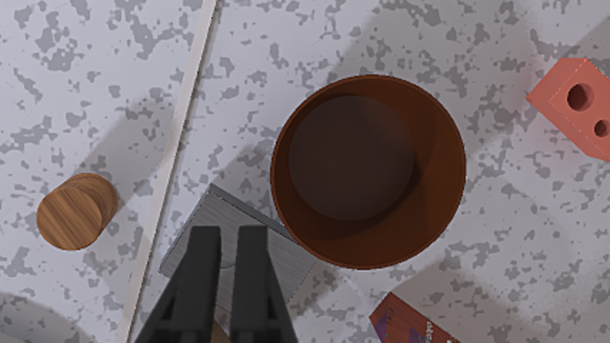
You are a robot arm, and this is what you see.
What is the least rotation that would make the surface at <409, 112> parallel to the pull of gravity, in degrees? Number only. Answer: 16
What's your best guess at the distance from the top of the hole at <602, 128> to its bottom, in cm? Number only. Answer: 1.2
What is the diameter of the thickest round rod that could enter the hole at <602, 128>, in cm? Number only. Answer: 1.2
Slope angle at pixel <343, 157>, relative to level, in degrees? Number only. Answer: 0
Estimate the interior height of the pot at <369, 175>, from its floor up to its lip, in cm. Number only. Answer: 5.8
